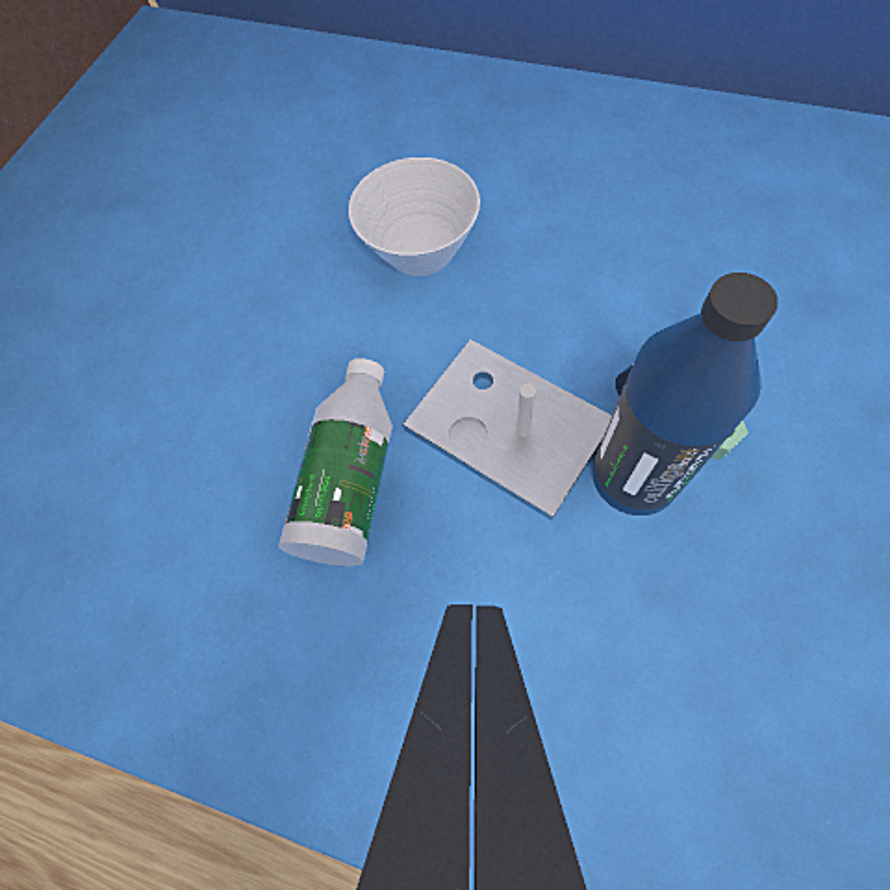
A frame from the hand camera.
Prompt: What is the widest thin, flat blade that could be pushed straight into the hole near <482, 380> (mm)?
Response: 18 millimeters

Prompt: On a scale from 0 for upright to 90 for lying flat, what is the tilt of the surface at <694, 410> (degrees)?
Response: 26°

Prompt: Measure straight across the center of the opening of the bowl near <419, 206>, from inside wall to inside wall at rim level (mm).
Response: 114 millimeters

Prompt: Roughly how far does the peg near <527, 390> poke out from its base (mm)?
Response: 65 millimeters

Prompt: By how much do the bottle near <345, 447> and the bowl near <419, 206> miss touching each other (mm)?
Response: 100 millimeters

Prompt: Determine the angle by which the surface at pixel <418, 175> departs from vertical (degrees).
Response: 23°

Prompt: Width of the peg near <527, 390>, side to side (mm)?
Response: 11 millimeters

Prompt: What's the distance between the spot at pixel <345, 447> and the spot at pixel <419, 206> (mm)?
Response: 285 millimeters

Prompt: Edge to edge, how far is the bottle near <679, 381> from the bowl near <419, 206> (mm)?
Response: 206 millimeters

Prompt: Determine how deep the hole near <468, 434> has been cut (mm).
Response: 6 millimeters

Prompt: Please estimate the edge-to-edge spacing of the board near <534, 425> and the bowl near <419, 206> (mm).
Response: 77 millimeters

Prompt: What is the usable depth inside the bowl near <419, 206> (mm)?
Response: 52 millimeters

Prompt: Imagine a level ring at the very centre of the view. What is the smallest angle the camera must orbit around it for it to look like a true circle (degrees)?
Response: 25°

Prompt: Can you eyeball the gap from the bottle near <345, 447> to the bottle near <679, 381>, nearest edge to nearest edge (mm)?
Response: 162 millimeters

